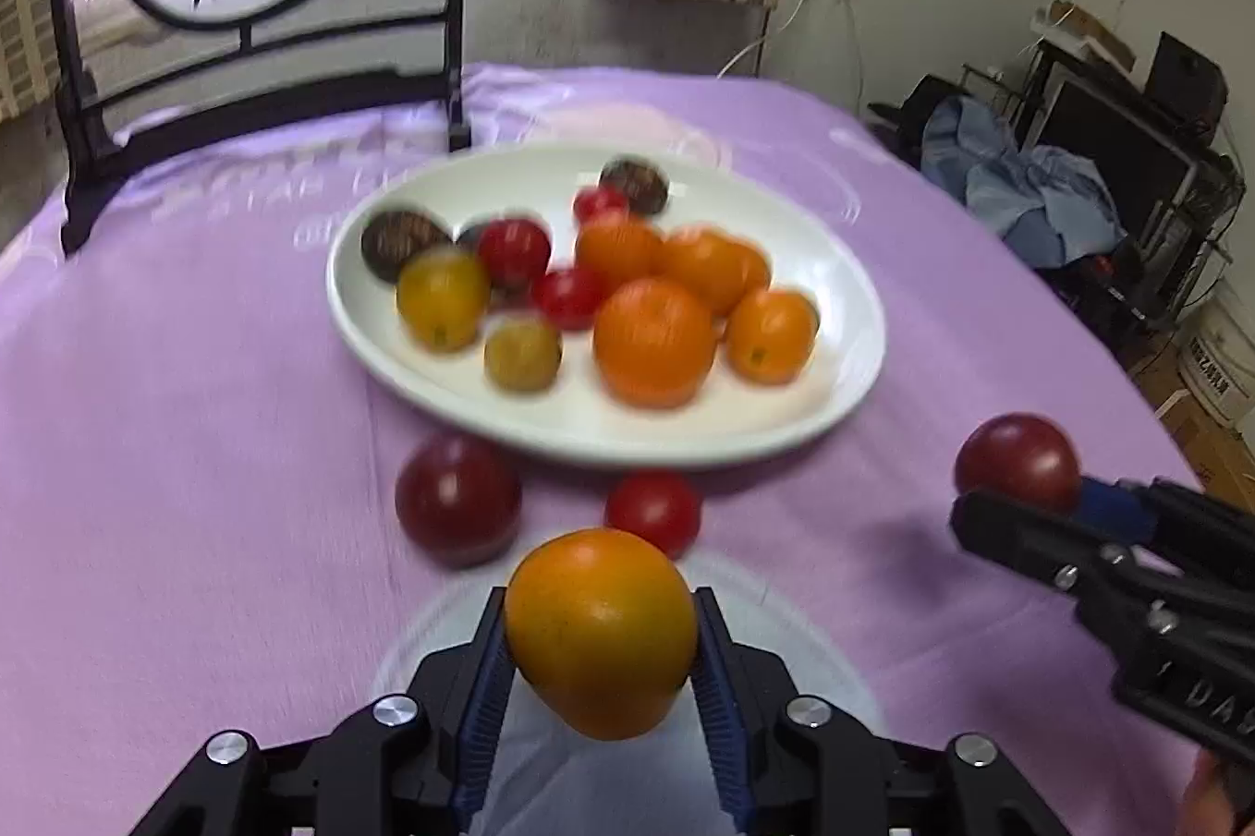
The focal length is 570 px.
Sorting items by how far they are from the camera, farthest first, does the orange fruit at 598,628 come after the red tomato at 652,508?
Yes.
Imagine arms parked at each side of the frame. Which arm, right or left, would need to stretch less to reach the plate at 847,383?
Right.
Which of the red tomato at 652,508 or the orange fruit at 598,628 could the wrist camera touch with a shorter straight move?
The orange fruit.
